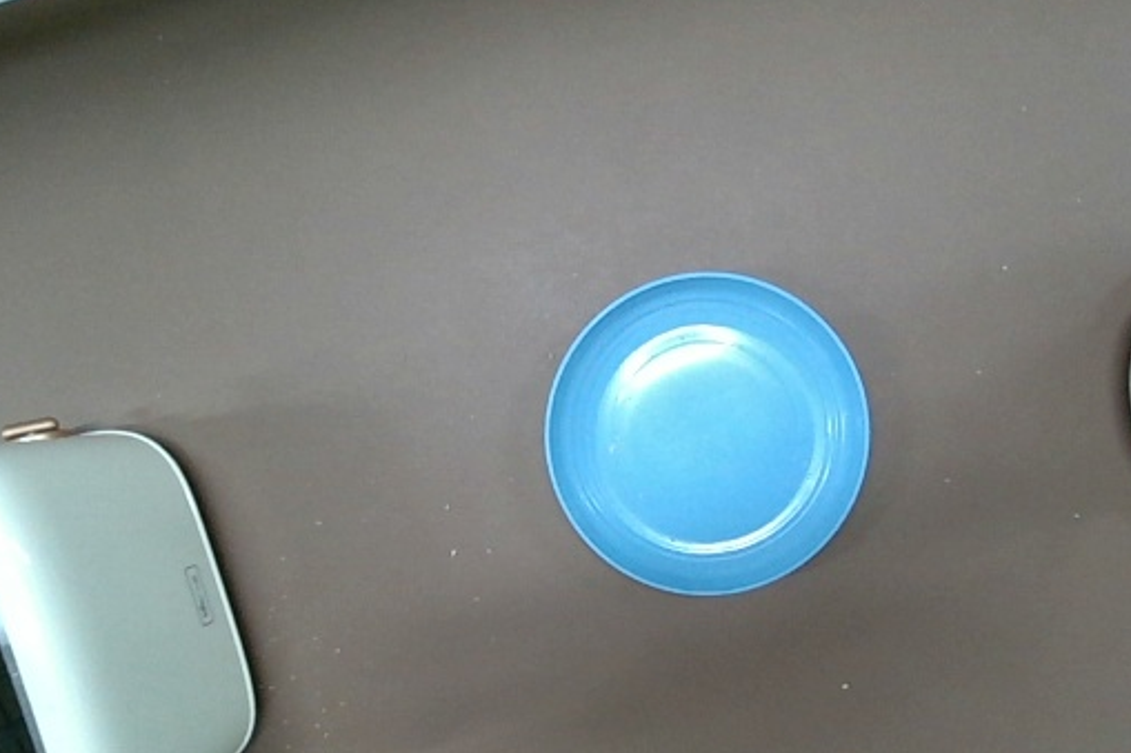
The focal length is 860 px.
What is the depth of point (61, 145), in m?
0.55
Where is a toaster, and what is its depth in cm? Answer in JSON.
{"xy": [96, 649], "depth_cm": 42.5}
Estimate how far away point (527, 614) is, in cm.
56.3
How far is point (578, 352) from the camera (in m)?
0.53
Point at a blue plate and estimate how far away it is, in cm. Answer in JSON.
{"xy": [707, 432], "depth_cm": 54.2}
